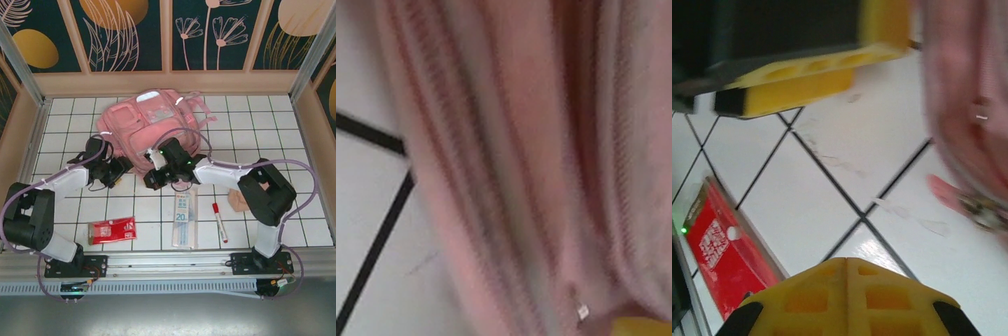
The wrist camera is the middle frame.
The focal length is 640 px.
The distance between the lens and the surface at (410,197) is one hundred forty-six millimetres.
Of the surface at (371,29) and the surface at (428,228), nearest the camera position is the surface at (371,29).
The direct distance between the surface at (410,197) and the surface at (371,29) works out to forty-one millimetres.
